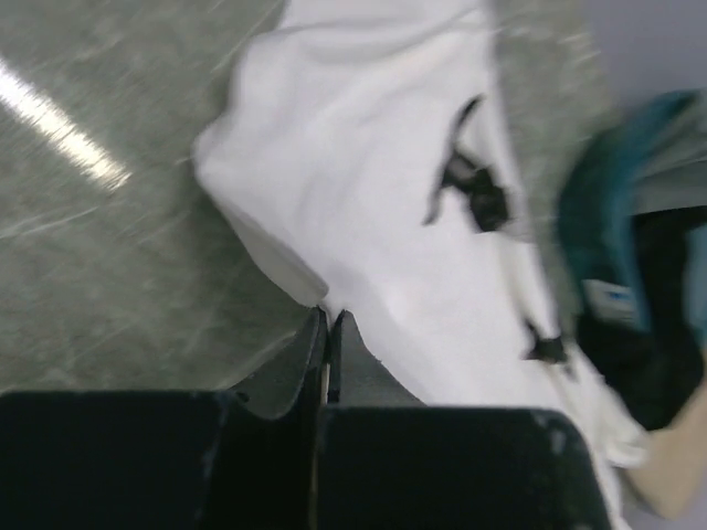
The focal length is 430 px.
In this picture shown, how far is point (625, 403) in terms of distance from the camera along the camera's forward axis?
0.508 meters

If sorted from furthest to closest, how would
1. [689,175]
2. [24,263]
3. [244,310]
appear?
[689,175] → [244,310] → [24,263]

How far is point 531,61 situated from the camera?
0.437 metres

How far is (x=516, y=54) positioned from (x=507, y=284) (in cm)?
22.6

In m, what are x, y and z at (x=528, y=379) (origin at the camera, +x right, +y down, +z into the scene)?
(0.185, 0.117, 0.450)

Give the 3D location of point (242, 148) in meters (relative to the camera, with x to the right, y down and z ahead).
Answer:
(-0.062, -0.068, 0.244)

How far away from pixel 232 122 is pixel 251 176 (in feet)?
0.103

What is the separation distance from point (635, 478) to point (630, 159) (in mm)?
517

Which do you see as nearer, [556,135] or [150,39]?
[150,39]

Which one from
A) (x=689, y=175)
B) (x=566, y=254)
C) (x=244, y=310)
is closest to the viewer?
(x=244, y=310)

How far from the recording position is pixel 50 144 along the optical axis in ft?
0.693

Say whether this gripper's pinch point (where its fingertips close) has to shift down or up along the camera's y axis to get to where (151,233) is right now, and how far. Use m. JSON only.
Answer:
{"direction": "up", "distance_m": 0.037}

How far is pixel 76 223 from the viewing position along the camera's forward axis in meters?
0.221

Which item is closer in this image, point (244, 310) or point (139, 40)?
point (139, 40)

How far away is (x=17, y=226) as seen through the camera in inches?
8.14

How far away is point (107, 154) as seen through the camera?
8.90 inches

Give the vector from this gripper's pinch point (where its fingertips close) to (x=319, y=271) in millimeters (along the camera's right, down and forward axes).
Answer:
(-16, -16, 141)

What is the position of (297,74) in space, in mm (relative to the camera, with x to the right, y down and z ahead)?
(-33, -119, 266)

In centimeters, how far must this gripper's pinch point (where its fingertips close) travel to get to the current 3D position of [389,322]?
19.5

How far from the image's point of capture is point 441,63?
32.7 centimetres

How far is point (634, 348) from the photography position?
47.3 centimetres

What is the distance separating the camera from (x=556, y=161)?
0.481 m

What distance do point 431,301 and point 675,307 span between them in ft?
1.086

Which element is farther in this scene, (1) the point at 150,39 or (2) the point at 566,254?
(2) the point at 566,254

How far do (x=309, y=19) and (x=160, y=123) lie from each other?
0.123 metres

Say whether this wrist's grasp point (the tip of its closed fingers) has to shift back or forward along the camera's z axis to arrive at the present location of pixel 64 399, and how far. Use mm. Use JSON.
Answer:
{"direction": "back", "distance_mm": 115}

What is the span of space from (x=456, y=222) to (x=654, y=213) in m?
0.310
